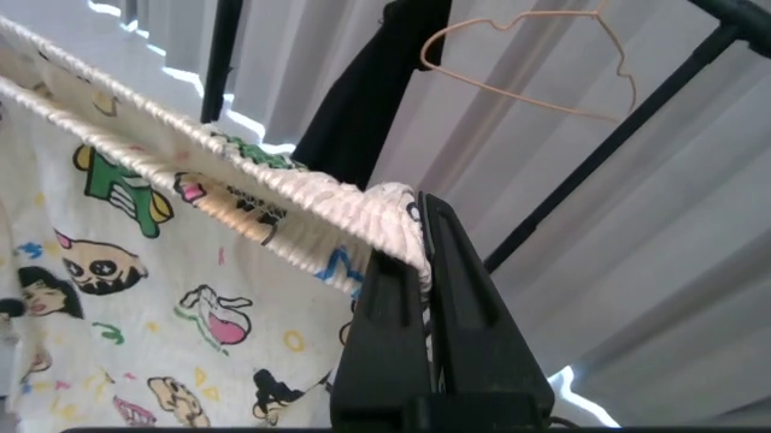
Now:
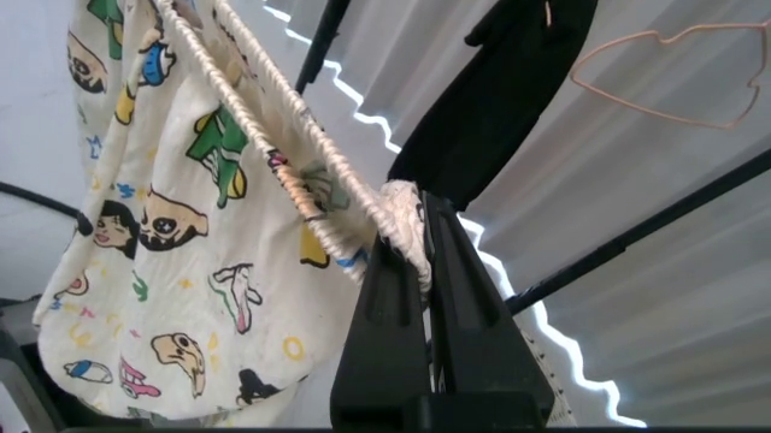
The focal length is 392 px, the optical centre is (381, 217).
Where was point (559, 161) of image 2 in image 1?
[467, 153]
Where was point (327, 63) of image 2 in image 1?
[225, 98]
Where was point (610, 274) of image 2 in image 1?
[534, 248]
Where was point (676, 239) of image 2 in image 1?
[581, 205]
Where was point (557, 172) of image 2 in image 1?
[467, 163]
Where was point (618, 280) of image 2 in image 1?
[542, 252]
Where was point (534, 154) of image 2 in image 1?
[443, 150]
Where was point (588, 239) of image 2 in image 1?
[508, 220]
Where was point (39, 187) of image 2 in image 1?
out of view
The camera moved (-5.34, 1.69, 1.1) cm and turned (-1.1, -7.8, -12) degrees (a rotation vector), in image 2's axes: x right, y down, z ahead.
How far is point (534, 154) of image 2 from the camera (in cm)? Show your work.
Match in image 1: (443, 150)
Lens distortion: small
Without the rotation = (443, 150) rotated by (1.1, 7.8, 12) degrees = (513, 160)
Shift in x = 513 − 534 = -21 px
Pixels from centre = 513 − 381 = 132 px
Depth = (focal length × move right − pixels from centre × move ahead) / shift = (392 × (-5.34) − 132 × 1.1) / (-21) = (-2093.28 − 145.2) / (-21) = -2238.48 / (-21) = 106.6 cm
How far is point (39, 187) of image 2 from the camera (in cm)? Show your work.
Match in image 1: out of view, so can't triangulate
Estimated depth ≈ 93.5 cm
